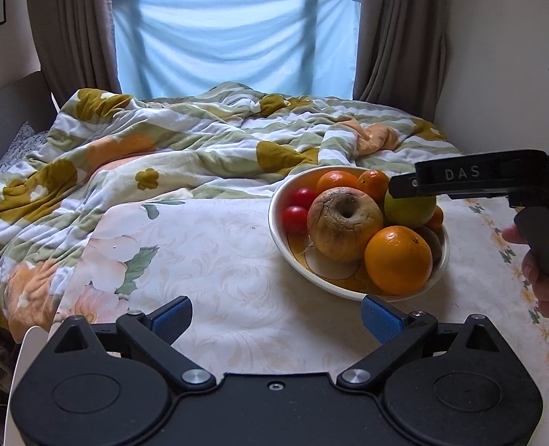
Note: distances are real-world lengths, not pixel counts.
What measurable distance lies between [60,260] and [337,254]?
0.612 m

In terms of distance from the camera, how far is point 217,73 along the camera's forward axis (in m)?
1.251

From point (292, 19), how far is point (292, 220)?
51.30 inches

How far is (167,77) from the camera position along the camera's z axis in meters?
1.233

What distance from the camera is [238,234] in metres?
0.291

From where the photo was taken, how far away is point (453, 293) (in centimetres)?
23.4

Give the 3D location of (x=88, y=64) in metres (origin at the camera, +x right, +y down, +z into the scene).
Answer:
(-0.914, -0.799, 0.933)

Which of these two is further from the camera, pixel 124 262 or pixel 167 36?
pixel 167 36

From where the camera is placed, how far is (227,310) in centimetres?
22.5

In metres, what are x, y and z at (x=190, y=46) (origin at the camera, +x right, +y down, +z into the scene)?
(-0.430, -0.915, 1.136)

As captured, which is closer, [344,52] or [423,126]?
[423,126]

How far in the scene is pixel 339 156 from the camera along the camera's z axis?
0.657m

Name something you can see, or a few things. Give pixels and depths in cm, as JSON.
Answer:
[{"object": "desk", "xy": [221, 259], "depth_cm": 26.6}]

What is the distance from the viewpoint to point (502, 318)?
0.204m

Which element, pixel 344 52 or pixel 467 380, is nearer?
pixel 467 380

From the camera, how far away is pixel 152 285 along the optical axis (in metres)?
0.240

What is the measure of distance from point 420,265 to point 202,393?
18.6 cm

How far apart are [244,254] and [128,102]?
83.4 centimetres
